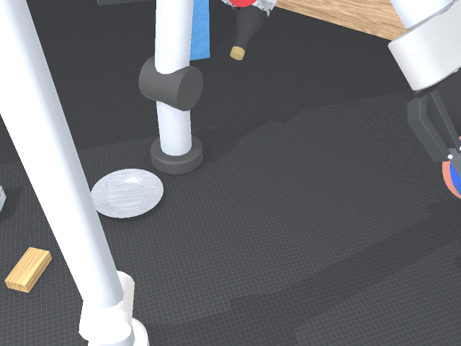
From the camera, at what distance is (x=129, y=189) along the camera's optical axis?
92.9cm

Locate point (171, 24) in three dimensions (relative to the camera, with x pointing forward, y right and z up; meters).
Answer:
(0.798, -0.102, 0.258)

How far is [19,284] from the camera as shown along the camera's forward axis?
735mm

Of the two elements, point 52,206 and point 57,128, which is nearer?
point 57,128

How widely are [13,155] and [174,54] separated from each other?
1453 mm

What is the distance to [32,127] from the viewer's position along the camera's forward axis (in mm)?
380

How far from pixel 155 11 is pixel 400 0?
304.8 cm

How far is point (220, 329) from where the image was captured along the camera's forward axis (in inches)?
27.57

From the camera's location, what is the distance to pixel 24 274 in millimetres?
748

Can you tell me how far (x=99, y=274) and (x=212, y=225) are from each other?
0.364 metres

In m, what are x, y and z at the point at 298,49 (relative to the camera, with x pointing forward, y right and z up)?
(2.824, 0.419, 0.760)

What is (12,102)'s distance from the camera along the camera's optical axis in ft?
1.189

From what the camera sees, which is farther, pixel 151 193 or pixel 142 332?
pixel 151 193

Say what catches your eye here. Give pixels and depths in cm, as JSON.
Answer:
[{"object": "block", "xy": [28, 269], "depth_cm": 75.5}, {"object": "bottle", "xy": [246, 28], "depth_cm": 103.2}]

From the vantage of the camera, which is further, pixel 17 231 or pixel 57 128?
pixel 17 231

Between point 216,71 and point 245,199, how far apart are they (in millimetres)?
1794

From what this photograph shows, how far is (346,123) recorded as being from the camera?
112.4cm

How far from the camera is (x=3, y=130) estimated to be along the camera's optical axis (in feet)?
7.028
